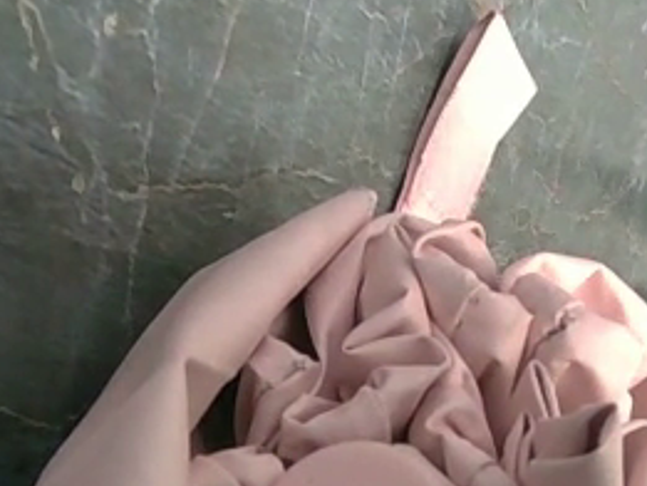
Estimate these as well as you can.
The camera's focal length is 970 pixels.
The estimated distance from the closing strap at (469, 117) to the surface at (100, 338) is 8.7 centimetres.
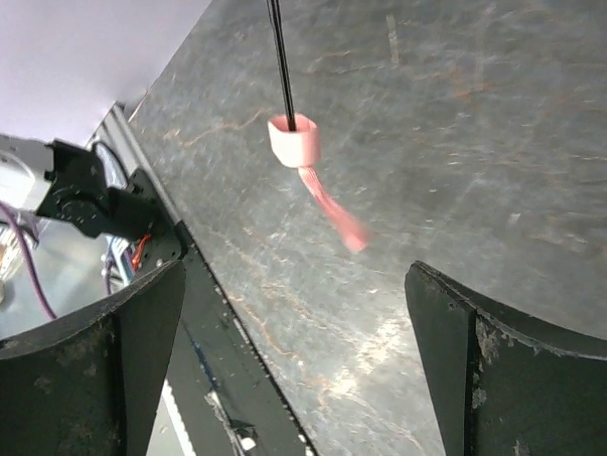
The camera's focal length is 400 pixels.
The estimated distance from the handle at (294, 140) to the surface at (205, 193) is 27.0 centimetres.
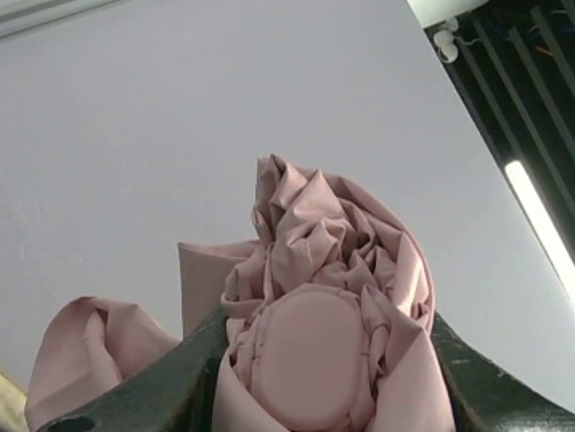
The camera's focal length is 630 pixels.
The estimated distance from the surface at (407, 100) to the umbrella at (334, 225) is 83.8 centimetres.
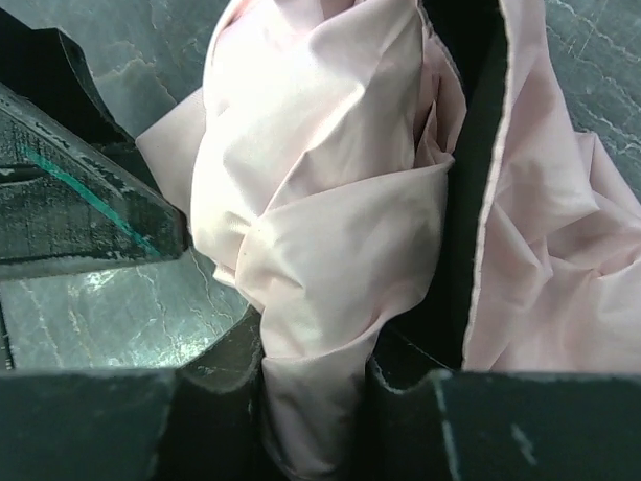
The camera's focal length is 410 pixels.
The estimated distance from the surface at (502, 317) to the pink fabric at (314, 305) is 6.4 centimetres.
